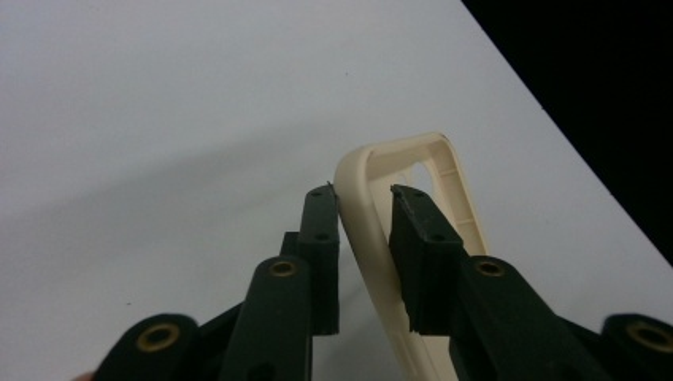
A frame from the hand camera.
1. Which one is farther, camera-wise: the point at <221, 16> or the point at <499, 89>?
point at <499, 89>
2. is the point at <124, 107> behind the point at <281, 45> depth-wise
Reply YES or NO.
NO
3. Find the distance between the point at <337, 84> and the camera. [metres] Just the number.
0.275
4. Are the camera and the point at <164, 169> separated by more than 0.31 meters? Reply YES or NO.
NO
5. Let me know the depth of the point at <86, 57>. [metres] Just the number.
0.197
